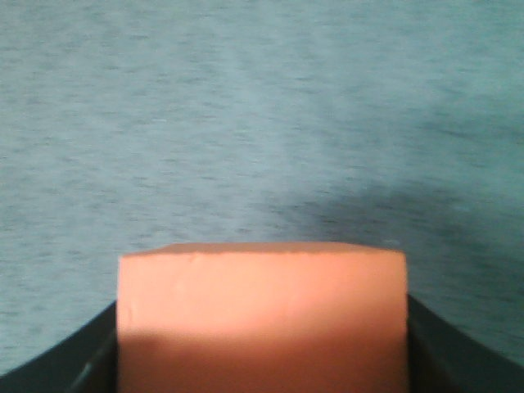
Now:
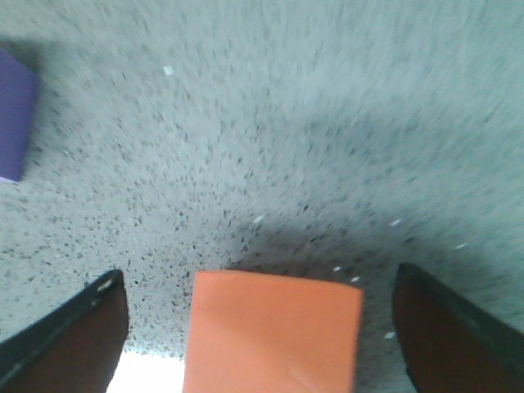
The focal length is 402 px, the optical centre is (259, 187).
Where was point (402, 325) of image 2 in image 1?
on the gripper
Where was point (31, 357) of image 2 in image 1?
on the gripper
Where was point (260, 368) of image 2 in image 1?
out of view
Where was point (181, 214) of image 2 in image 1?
out of view
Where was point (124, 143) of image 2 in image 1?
out of view
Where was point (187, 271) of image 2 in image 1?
out of view
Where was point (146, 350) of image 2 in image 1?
out of view
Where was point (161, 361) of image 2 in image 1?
out of view
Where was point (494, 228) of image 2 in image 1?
[205, 165]
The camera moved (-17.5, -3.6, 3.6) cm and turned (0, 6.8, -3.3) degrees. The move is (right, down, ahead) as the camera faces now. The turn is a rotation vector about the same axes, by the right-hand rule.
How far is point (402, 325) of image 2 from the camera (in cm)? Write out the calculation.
In image 1: it moves with the camera, so can't triangulate
Depth by eye ≈ 11.0 cm
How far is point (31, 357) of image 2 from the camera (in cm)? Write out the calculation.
In image 1: it moves with the camera, so can't triangulate
Depth by eye ≈ 7.2 cm
